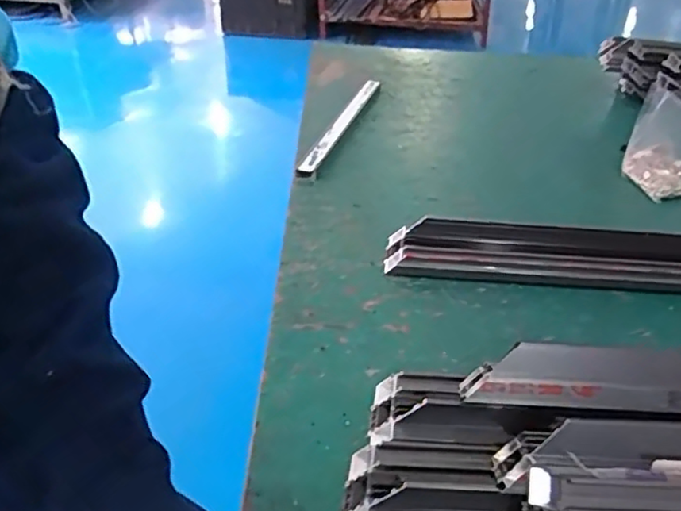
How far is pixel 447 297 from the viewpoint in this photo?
0.652 meters

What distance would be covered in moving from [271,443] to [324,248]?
0.293 metres

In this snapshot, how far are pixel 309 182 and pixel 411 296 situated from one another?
28.2 cm

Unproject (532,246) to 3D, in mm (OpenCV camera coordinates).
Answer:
(221, -11, 691)

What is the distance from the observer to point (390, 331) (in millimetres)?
610

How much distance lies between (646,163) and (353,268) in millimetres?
507

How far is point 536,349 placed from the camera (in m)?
0.449

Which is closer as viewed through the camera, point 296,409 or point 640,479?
point 640,479

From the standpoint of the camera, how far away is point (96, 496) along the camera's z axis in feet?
0.790

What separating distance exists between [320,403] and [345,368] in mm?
46

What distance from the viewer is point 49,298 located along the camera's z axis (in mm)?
297

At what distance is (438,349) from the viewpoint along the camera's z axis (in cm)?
57.9

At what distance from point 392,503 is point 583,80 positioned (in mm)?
1134

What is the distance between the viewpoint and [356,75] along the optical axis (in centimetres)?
130.9

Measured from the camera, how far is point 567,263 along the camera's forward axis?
0.676m

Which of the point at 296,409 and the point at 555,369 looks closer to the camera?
the point at 555,369

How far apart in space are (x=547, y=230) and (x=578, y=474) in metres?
0.394

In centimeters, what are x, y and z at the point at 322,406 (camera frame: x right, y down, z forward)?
(-1.3, 12.7, 52.7)

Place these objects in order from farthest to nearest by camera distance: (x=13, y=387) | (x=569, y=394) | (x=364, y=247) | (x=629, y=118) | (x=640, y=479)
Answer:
(x=629, y=118) → (x=364, y=247) → (x=569, y=394) → (x=640, y=479) → (x=13, y=387)

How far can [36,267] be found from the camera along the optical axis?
30.2cm

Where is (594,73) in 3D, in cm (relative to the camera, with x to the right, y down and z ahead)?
(53.6, -38.4, 126.3)

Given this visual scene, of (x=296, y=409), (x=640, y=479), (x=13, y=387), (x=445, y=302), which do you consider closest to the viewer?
(x=13, y=387)

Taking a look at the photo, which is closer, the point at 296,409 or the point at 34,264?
the point at 34,264
